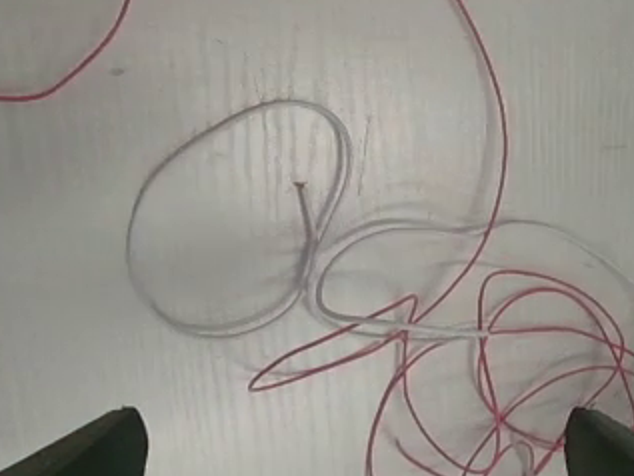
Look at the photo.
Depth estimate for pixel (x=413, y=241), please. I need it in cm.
26.7 cm

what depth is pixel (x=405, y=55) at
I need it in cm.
25.5 cm

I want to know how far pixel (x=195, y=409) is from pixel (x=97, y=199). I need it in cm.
7.4 cm

